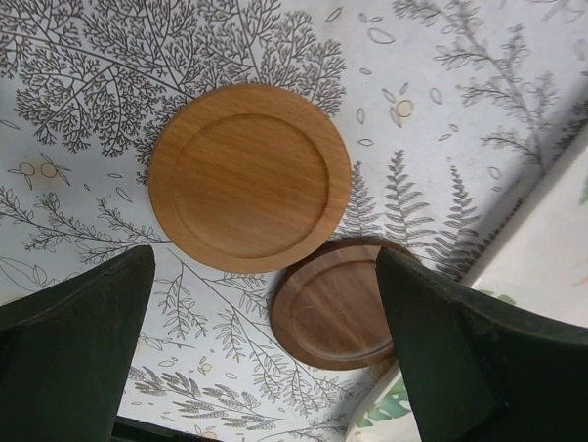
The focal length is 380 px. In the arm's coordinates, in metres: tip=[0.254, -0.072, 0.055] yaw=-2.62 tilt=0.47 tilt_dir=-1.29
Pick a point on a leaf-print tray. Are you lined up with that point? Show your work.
Leaf-print tray: pixel (533, 268)
Going straight down, the gripper lands at: (257, 220)
Gap right in the image: about 0.149 m
Gap up in the image: about -0.034 m
Image right, in the arm's axes = (cos(yaw), sin(yaw)) = (cos(-2.62), sin(-2.62)) = (-0.867, -0.498)
Image up, in the arm's axes = (-sin(yaw), cos(yaw)) = (0.498, -0.867)
Move = gap right * image right + gap up * image up = 0.149 * (-0.867, -0.498) + (-0.034) * (0.498, -0.867) = (-0.146, -0.045) m
New position = tip + move = (0.254, -0.072) + (-0.146, -0.045) = (0.108, -0.117) m
Length of the move = sqrt((-0.146)^2 + (-0.045)^2) = 0.153 m
Lined up (within 0.02 m)? 0.153 >= 0.02, so no
